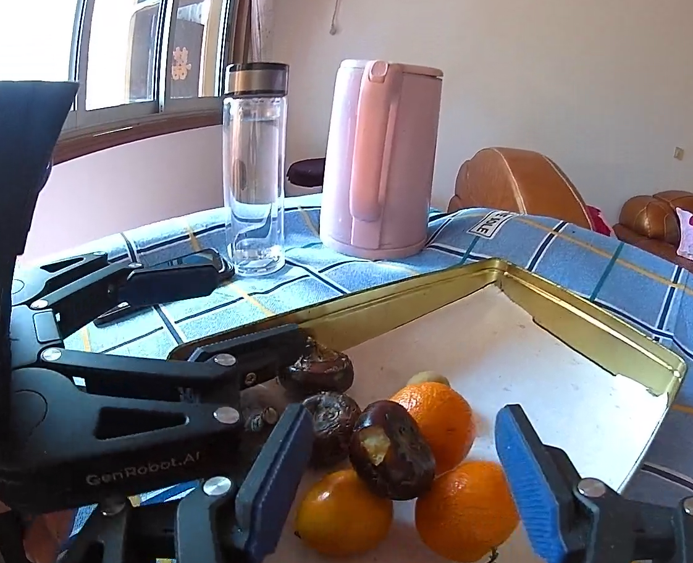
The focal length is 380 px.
Tell me: the spot at <332, 79> or the spot at <119, 145>, which is nearer the camera?
=> the spot at <119, 145>
From this vantage point, how far off is the spot at <346, 512>? (Unit: inches)
=> 4.9 inches
At what distance from the camera does the spot at <91, 411> appear? (Unit: inches)
=> 3.2 inches
Between the spot at <119, 145> and the spot at <346, 512>, what's the distance? (Unit: inches)
=> 57.6 inches
Tell me: the spot at <460, 136> or the spot at <659, 261>, which is nearer the camera?
=> the spot at <659, 261>
